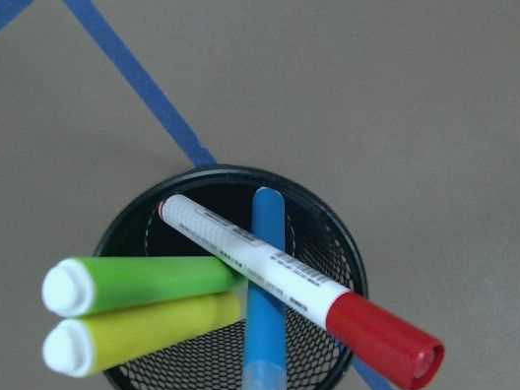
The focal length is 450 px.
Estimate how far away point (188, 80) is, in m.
0.218
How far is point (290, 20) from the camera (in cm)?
21.6
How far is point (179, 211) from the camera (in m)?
0.193
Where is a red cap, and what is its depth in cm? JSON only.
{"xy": [394, 347], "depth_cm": 11.7}
